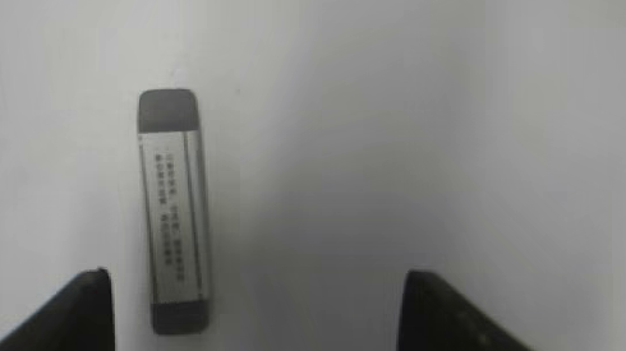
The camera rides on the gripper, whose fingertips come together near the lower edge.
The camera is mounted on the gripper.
- find the forward offset of the eraser from the fingertips along the approach axis
Roughly is fine.
- About 50 millimeters
- Is the eraser on the left or right of the gripper as seen in the photo?
- Left
